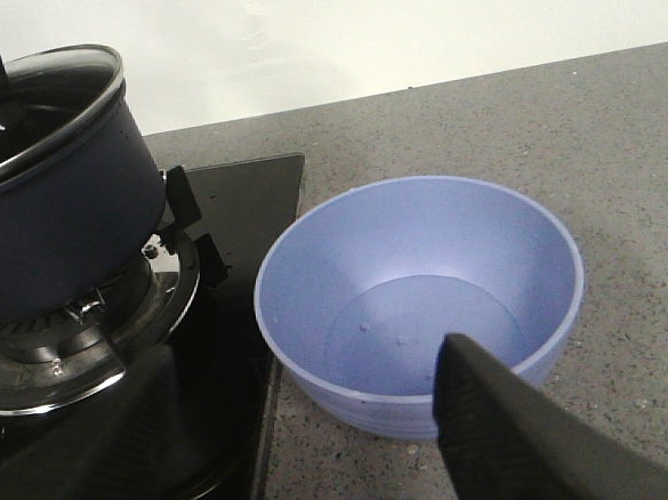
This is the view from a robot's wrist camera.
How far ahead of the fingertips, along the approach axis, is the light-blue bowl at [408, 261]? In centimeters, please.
Approximately 20.4cm.
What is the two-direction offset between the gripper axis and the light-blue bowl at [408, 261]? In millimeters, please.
Right: 62mm; down: 65mm.
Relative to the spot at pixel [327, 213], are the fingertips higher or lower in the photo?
Lower.
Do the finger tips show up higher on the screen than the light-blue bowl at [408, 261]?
No.
